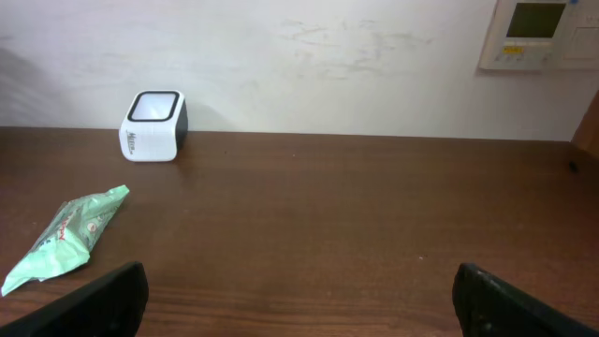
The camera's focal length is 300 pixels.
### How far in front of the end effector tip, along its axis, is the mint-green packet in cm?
around 15.6 cm

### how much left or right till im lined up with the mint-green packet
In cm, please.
left 23.0 cm

